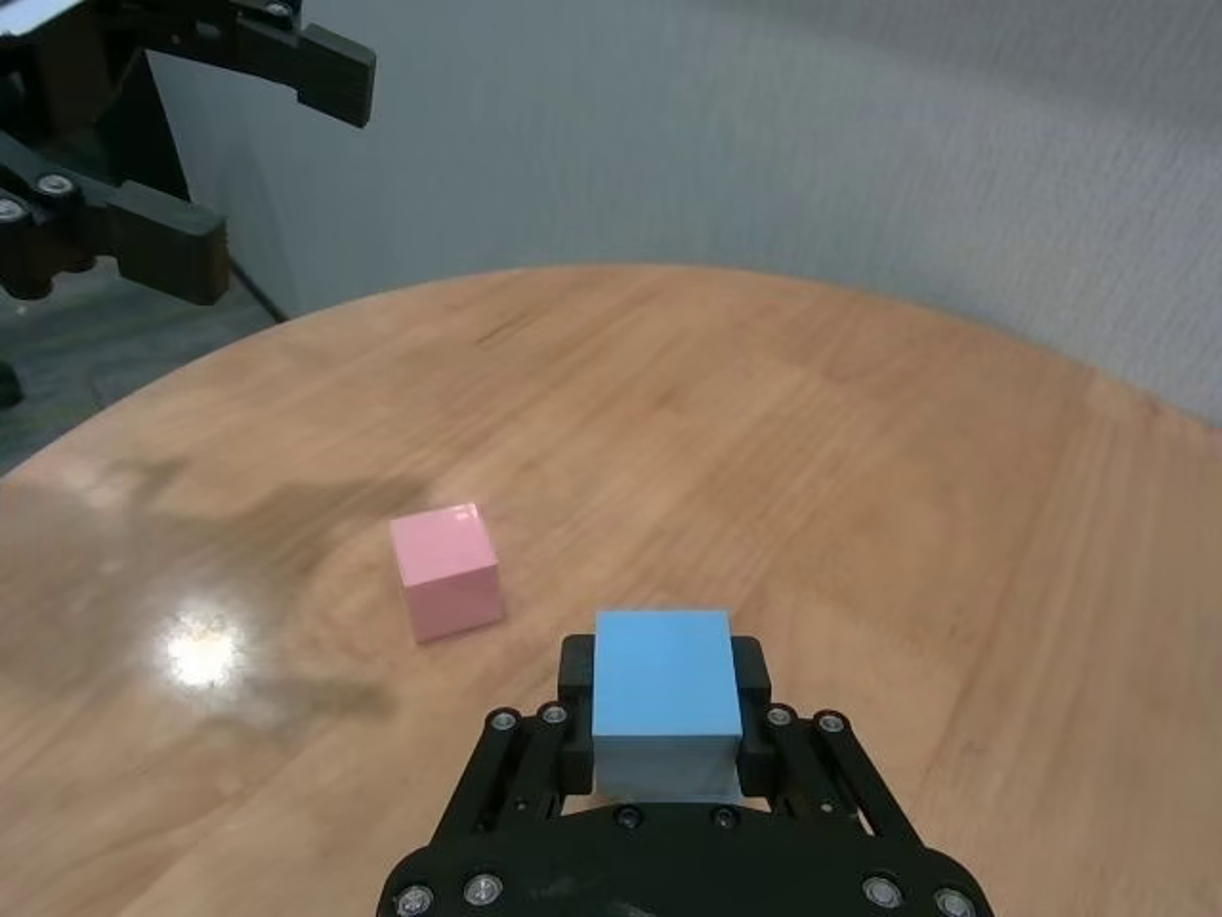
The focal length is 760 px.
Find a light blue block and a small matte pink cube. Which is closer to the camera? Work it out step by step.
Light blue block: at (669, 721), depth ≈ 13.9 cm
Small matte pink cube: at (443, 545), depth ≈ 24.5 cm
Comparison: 13.9 < 24.5
Answer: light blue block
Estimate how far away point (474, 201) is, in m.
0.860
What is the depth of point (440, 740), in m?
0.226
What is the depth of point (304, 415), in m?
0.341
